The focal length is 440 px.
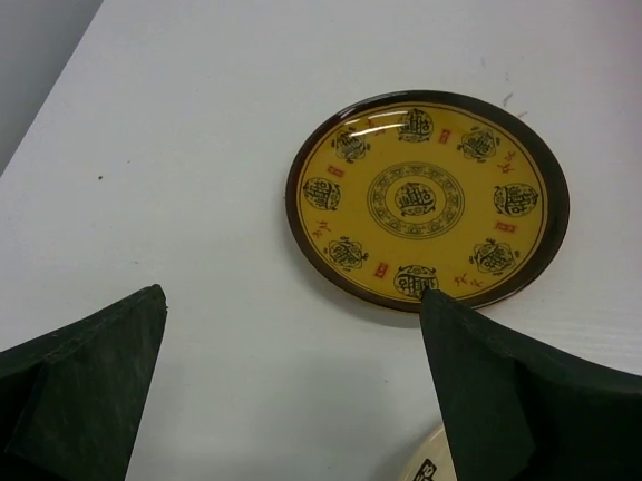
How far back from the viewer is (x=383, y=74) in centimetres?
31.7

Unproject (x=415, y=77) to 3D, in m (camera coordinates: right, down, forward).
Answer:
(0.067, -0.116, 0.312)

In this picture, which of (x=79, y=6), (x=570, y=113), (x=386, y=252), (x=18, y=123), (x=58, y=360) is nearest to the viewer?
(x=58, y=360)

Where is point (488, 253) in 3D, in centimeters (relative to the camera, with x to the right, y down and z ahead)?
(8.8, 0.7, 23.1)

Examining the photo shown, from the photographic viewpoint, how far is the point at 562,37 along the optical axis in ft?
1.045

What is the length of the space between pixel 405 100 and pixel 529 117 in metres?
0.081

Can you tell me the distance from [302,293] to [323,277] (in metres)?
0.014

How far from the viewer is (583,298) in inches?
8.46

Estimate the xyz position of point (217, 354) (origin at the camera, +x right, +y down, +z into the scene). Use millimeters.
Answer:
(-52, 58, 220)

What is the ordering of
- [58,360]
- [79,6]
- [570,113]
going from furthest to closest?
1. [79,6]
2. [570,113]
3. [58,360]

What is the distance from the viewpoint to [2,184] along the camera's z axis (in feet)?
0.991

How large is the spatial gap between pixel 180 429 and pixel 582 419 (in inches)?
7.31

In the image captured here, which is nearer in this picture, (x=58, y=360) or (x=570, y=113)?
(x=58, y=360)

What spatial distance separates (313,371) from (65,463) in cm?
13.3

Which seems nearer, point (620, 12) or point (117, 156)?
point (117, 156)

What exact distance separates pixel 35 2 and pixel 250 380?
0.490 m

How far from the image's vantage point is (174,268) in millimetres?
250

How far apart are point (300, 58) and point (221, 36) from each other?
0.080m

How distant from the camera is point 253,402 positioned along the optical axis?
8.09 inches

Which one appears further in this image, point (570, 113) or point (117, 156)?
point (117, 156)

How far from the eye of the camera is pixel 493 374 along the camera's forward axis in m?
0.091

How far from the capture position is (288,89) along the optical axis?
12.61 inches

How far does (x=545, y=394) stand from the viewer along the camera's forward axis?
71mm
